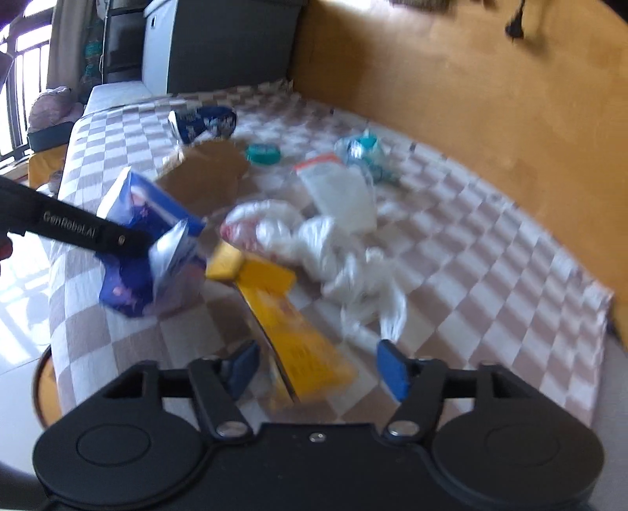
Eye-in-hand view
Of pixel (x=104, y=247) and pixel (x=340, y=339), the camera is farther from pixel (x=340, y=339).
Of pixel (x=416, y=145) and pixel (x=493, y=96), the camera is farther from pixel (x=416, y=145).
Of pixel (x=433, y=107) and pixel (x=307, y=191), the camera is farther from pixel (x=433, y=107).
The range from the camera to pixel (x=338, y=421) is 16 centimetres.
A string stretched from pixel (x=307, y=191) to pixel (x=493, y=96) would measure 38 centimetres.
Taking depth into account, pixel (x=340, y=339) and pixel (x=416, y=145) are 47 centimetres apart.
